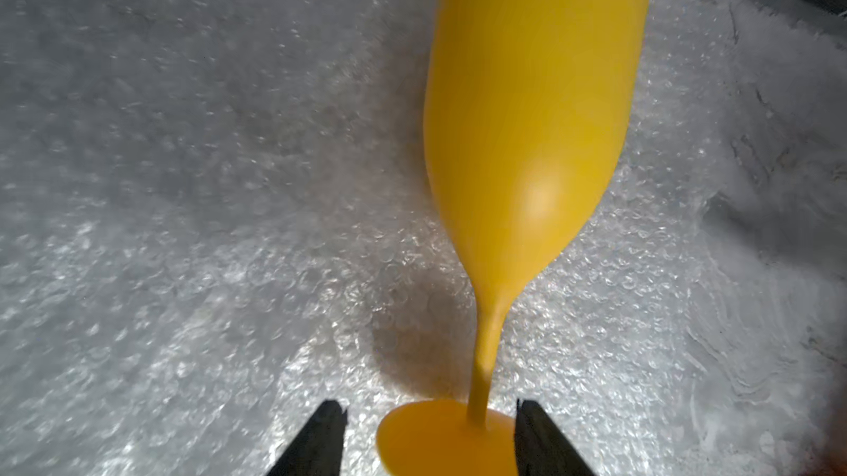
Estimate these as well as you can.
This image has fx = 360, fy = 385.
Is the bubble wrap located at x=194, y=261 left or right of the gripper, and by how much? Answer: Left 0.102 m
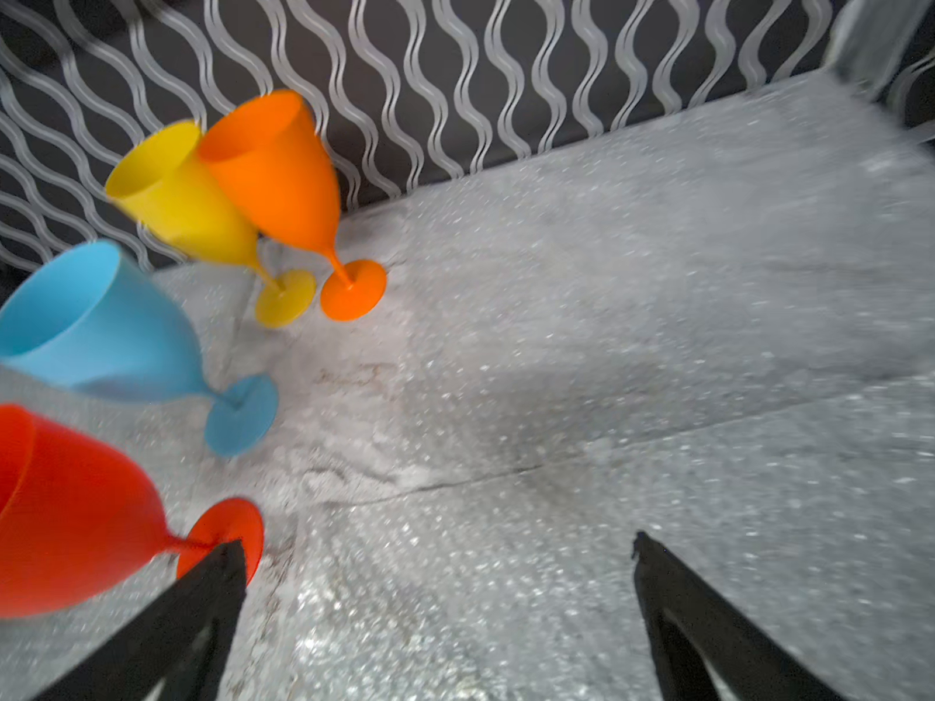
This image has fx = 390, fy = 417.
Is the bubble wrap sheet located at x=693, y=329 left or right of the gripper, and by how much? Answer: Right 0.178 m
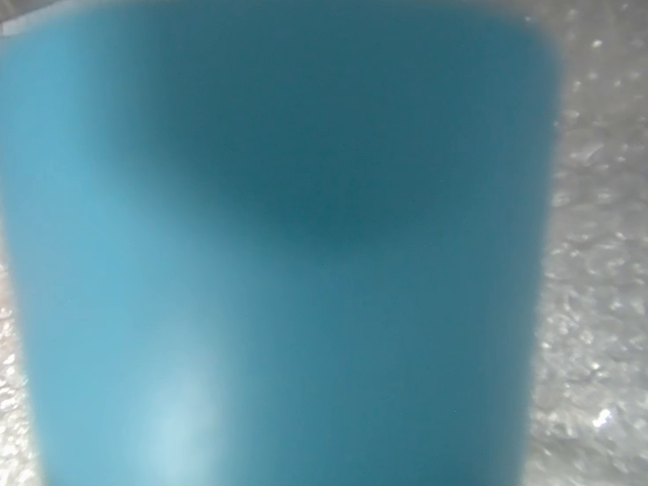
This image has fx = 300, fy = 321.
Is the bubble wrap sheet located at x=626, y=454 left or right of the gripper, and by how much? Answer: Right 0.097 m
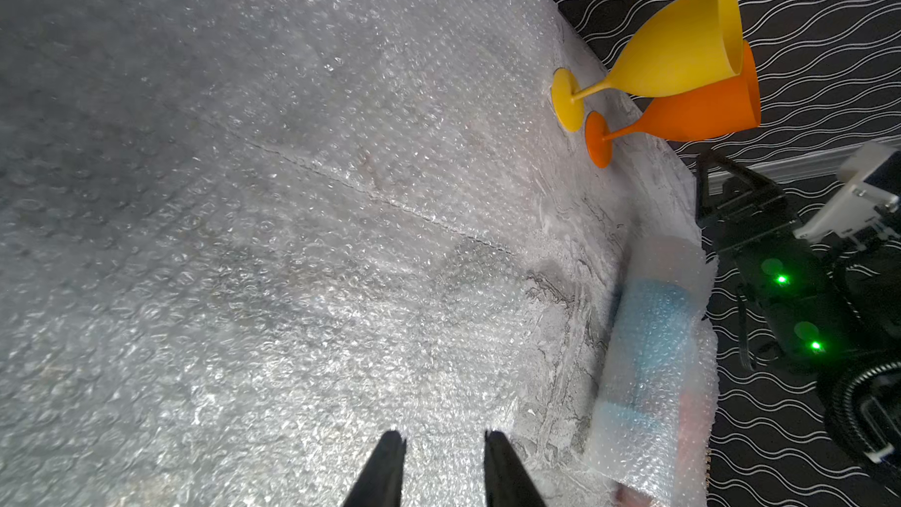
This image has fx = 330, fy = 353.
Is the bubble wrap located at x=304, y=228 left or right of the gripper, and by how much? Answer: Left 0.095 m
